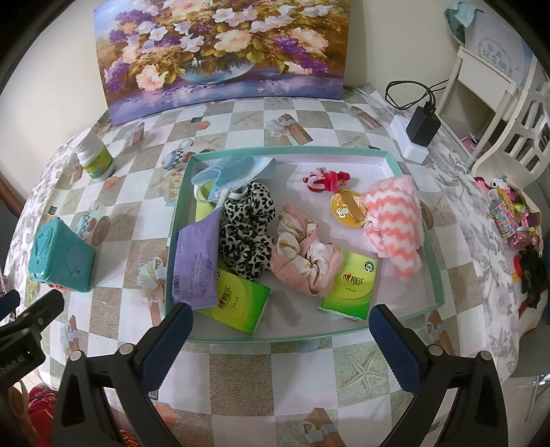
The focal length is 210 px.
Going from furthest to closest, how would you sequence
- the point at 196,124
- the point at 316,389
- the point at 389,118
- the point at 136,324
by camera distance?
the point at 389,118
the point at 196,124
the point at 136,324
the point at 316,389

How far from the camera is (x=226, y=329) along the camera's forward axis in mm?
193

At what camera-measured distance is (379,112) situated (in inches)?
15.04

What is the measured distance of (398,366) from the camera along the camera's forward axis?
2.66 inches

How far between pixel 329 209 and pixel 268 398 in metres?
0.224

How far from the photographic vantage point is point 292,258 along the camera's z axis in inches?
7.73

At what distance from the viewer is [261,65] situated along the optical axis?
333 mm

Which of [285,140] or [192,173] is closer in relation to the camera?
[192,173]

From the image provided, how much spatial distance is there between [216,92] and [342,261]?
44.8 cm

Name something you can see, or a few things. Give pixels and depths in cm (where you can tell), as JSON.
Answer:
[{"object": "teal tray", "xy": [393, 164], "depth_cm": 26.8}, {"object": "blue face mask", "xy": [233, 171], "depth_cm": 21.9}, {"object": "red hair tie", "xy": [327, 179]}, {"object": "pink-and-white zigzag cloth", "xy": [395, 220], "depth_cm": 18.7}, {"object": "purple packet", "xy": [195, 261], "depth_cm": 18.3}, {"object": "pink floral scrunchie", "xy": [303, 256], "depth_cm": 20.4}]

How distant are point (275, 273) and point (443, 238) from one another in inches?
10.25

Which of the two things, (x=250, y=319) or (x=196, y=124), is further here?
(x=196, y=124)

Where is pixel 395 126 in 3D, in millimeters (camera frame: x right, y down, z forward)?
(243, -244, 344)

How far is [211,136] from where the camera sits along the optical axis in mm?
323

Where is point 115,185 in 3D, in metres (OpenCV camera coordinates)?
(-0.290, -0.102, 0.283)

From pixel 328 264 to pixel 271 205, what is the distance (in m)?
0.078

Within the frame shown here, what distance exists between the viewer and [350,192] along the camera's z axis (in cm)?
24.9

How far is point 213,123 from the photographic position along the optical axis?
340 millimetres
